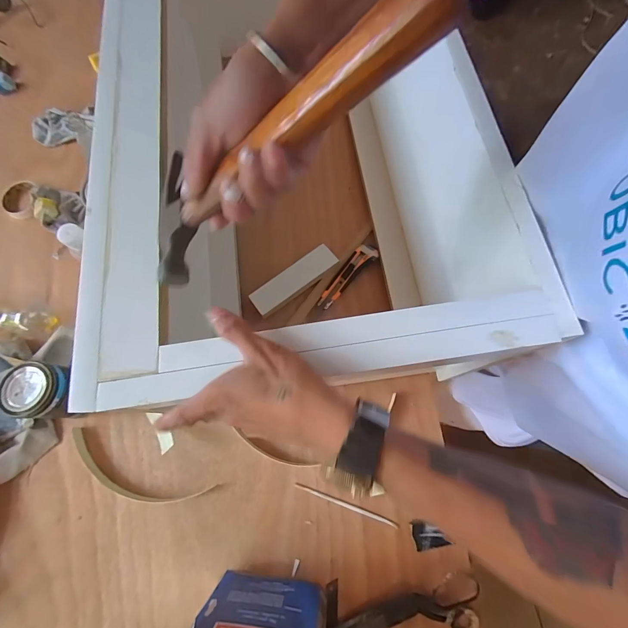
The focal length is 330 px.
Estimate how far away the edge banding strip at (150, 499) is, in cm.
51.5
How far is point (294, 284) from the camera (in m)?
0.59
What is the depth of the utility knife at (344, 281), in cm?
59.9
